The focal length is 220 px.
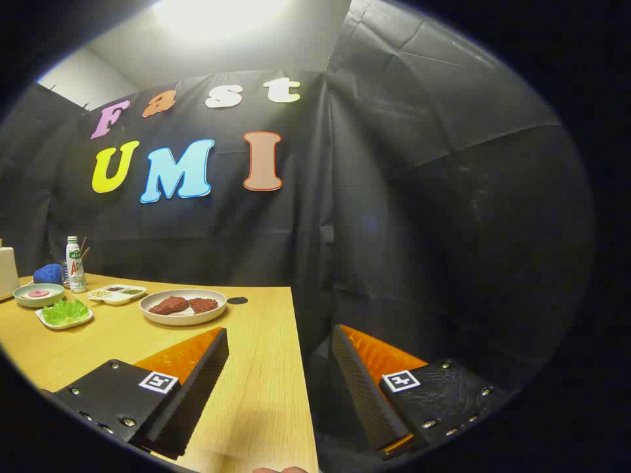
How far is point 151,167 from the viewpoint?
0.675 metres

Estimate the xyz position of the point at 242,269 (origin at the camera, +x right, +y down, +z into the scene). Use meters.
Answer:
(-0.259, 0.136, 0.727)

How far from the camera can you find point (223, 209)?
729 mm

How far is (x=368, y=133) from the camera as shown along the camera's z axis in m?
0.654

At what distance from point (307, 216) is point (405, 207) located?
34.3 cm

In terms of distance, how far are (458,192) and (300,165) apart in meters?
0.582

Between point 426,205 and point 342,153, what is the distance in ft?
1.155

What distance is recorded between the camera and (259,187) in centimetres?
74.9

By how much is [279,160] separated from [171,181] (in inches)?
17.36

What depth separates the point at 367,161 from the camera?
68.2 centimetres

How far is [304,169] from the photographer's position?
29.70 inches

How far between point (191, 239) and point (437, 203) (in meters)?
0.883

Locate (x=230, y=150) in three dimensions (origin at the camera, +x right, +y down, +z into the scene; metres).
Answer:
(-0.319, -0.394, 0.733)

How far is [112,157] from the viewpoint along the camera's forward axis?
62.4cm

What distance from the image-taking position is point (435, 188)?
0.627m

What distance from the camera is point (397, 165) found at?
0.648 metres

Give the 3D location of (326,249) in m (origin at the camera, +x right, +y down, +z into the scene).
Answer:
(0.039, 0.052, 0.767)

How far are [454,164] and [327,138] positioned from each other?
1.540 ft
